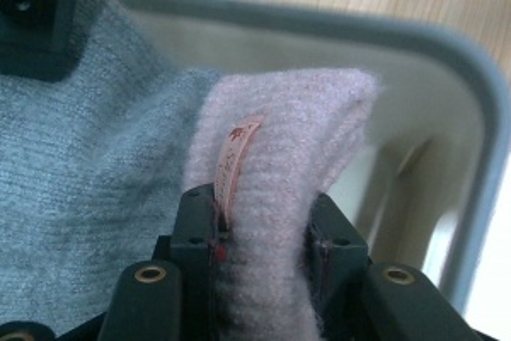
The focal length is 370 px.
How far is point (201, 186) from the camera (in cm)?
11.0
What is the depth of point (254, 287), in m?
0.085
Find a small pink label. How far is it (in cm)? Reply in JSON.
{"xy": [241, 133], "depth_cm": 10.0}
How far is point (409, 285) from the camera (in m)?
0.068
